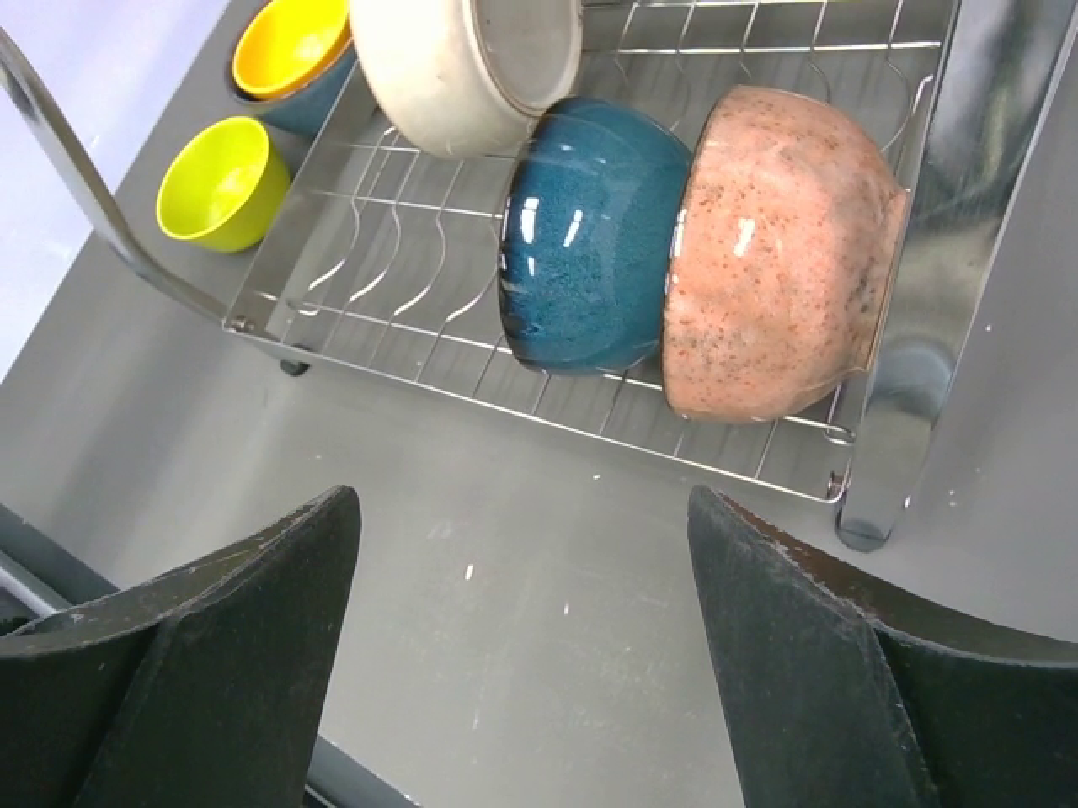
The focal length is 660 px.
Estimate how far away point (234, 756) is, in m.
0.087
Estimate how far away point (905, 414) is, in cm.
18.2
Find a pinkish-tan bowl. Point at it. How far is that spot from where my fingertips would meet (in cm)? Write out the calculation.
Where the fingertips would meet: at (522, 499), depth ≈ 14.9 cm
Pinkish-tan bowl: at (795, 202), depth ≈ 20.0 cm
Forward = object depth - fingertip depth = 20.0 - 14.9 = 5.1 cm
Right of the fingertips ≈ 8.2 cm
Down from the fingertips ≈ -8.3 cm
Total distance = √(forward² + right² + down²) = √(5.1² + 8.2² + (-8.3)²) = 12.7 cm
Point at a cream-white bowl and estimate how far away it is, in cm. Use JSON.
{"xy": [465, 74], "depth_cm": 32.2}
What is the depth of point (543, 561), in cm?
35.8
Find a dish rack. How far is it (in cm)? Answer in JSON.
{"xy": [368, 278], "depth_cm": 47.9}
